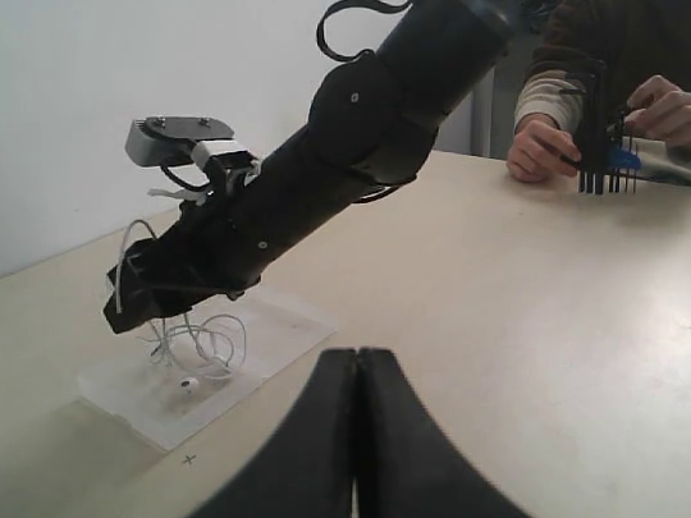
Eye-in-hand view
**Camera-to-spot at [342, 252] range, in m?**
Approximately 0.70 metres.

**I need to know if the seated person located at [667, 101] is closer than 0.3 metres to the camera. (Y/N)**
N.

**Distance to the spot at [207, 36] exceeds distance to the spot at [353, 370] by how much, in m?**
Approximately 0.73 metres.

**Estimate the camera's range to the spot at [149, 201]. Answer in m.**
Approximately 0.82 metres.

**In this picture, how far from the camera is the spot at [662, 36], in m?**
Approximately 1.11 metres.

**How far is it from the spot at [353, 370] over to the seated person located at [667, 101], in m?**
Approximately 0.76 metres.

